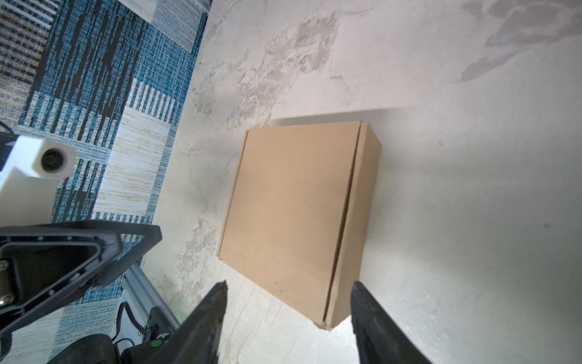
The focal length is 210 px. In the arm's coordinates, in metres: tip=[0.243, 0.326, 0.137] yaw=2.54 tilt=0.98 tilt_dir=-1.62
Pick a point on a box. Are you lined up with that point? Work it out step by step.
Box: pixel (294, 235)
Where the gripper would land, going straight down: (368, 274)
Gap right in the image ~ -0.045 m
Gap up in the image ~ 0.031 m
Image right, in the arm's axes = (cos(yaw), sin(yaw)) = (cos(2.54), sin(2.54)) = (-0.824, 0.566)
Image up, in the arm's axes = (-sin(yaw), cos(yaw)) = (-0.566, -0.824)
Move = gap right * image right + gap up * image up = -0.045 * (-0.824, 0.566) + 0.031 * (-0.566, -0.824) = (0.020, -0.051) m
Goal = tip + move = (0.243, 0.326) + (0.020, -0.051) = (0.263, 0.275) m
Distance to move = sqrt(0.020**2 + (-0.051)**2) = 0.055 m
Lined up (within 0.02 m)? 0.055 >= 0.02, so no
